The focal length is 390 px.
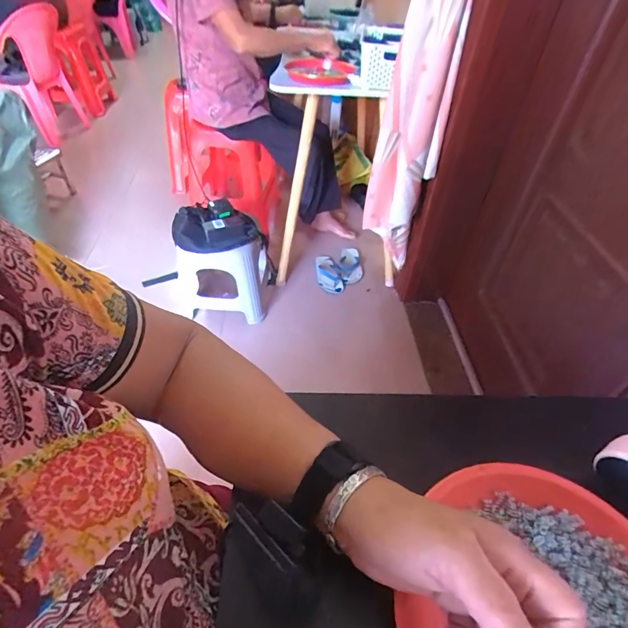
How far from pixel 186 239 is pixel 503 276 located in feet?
3.664

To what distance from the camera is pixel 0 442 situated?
18.1 centimetres

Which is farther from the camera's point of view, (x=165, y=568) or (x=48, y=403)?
(x=165, y=568)

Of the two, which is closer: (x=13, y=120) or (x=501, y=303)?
(x=501, y=303)

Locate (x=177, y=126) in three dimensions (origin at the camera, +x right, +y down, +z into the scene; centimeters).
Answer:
(-61.0, -84.4, 176.1)

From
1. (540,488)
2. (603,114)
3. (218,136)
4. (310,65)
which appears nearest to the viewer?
(540,488)

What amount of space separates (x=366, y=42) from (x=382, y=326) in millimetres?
1034

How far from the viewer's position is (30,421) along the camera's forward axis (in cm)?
19.1

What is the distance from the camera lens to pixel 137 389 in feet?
1.115

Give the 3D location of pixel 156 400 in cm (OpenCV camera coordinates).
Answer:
(-13.6, 7.5, 34.1)

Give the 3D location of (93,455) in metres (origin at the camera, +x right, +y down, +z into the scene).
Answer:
(-0.119, 0.076, 0.212)

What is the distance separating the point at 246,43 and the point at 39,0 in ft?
5.472

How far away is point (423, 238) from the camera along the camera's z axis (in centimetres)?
149.1

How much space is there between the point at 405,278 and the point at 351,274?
0.228m

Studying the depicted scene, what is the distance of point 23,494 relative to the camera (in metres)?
0.179

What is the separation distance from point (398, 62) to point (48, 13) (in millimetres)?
2124

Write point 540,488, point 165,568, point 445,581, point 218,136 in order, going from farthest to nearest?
point 218,136 → point 540,488 → point 165,568 → point 445,581

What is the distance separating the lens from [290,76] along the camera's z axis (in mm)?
1203

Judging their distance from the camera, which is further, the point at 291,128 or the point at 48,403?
the point at 291,128

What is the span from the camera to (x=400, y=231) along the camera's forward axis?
1384mm

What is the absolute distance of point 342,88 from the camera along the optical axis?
45.76 inches

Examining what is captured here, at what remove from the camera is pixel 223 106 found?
1.455 metres

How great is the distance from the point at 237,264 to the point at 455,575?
1.206 metres
